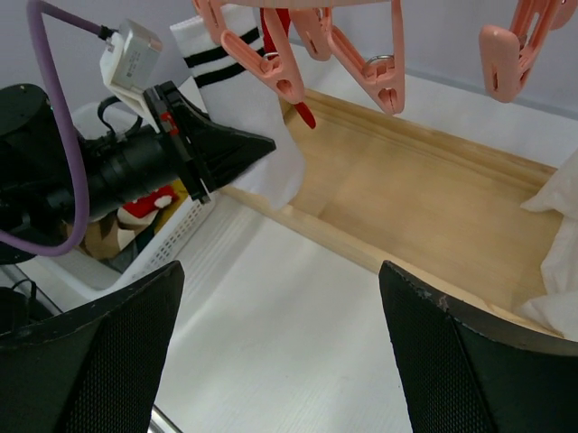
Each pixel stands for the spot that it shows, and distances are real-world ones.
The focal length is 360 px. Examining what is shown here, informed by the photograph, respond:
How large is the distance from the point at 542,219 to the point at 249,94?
0.434 meters

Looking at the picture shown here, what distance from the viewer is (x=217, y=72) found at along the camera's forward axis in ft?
1.000

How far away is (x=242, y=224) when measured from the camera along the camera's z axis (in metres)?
0.580

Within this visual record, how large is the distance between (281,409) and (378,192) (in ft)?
1.113

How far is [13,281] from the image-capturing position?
23.83 inches

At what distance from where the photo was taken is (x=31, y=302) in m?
0.564

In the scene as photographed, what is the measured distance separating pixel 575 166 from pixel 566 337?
7.49 inches

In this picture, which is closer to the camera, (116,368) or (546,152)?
(116,368)

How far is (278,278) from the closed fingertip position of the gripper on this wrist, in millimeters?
378

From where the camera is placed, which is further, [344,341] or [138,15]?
[138,15]

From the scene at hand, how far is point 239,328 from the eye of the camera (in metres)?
0.494

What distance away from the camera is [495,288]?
1.488 feet

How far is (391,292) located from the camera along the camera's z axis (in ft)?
0.439

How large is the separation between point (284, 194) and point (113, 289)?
246 mm

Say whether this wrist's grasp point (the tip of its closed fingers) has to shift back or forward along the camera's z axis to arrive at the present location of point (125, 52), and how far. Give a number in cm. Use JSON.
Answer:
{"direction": "forward", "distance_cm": 9.9}

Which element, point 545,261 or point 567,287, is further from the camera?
point 545,261

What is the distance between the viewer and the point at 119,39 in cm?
24.8

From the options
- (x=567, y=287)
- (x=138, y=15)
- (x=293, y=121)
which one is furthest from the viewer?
(x=138, y=15)

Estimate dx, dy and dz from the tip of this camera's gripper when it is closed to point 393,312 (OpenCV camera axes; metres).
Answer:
(0.043, 0.015, -0.018)

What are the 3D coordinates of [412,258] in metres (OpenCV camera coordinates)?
(0.173, 0.055, 0.495)

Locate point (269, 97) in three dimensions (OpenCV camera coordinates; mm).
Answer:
(-19, -119, 346)

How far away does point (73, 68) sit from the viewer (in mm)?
675

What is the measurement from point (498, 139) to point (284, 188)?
0.390 m

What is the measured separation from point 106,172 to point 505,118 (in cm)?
61.1

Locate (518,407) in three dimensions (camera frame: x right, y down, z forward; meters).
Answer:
(0.041, 0.034, 0.063)

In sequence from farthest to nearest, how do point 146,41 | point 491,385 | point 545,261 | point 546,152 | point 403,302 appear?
point 546,152 > point 545,261 > point 146,41 > point 403,302 > point 491,385

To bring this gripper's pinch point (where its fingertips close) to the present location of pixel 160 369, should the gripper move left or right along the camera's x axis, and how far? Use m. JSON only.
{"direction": "left", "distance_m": 0.041}
